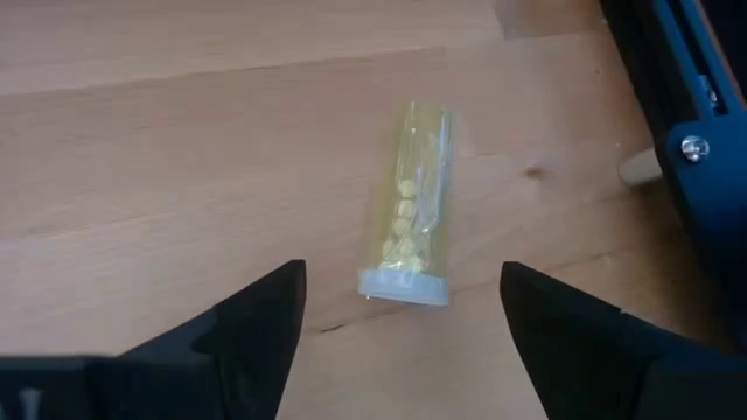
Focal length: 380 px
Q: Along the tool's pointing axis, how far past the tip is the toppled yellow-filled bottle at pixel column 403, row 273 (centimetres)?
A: 1.2 centimetres
